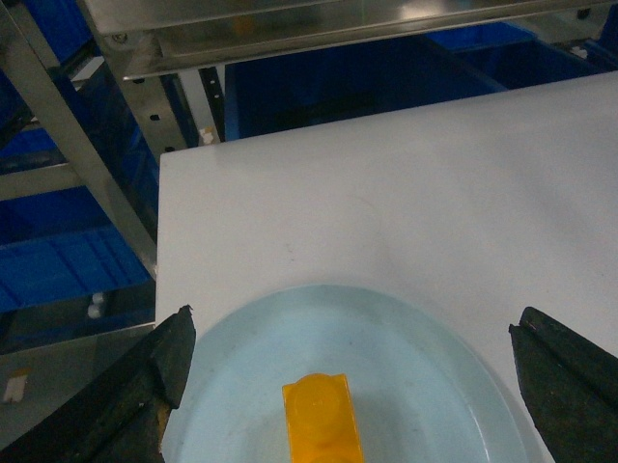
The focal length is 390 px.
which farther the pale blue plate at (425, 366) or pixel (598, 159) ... pixel (598, 159)
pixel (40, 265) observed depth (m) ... 0.75
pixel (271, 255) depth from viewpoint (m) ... 0.28
